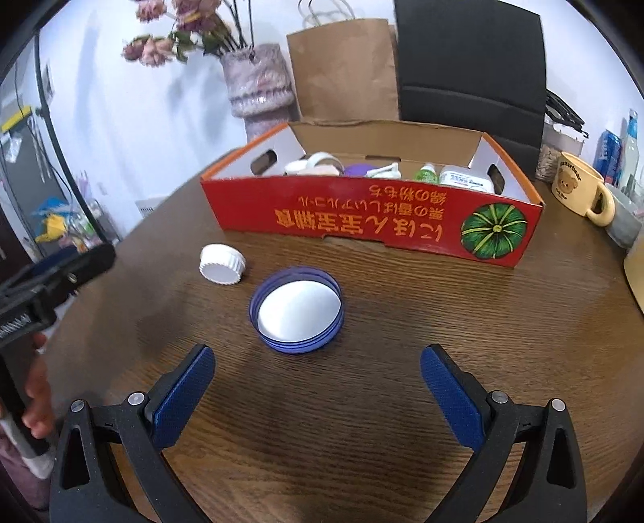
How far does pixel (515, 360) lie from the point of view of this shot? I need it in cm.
12 centimetres from the camera.

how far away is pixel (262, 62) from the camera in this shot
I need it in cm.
Around 32 centimetres.

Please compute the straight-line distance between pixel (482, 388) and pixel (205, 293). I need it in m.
Roughly 0.22 metres in a straight line.

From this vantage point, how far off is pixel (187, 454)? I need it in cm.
It's roughly 11 centimetres from the lens.

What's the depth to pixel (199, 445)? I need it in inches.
Roughly 5 inches from the viewpoint.

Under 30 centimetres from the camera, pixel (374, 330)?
Yes

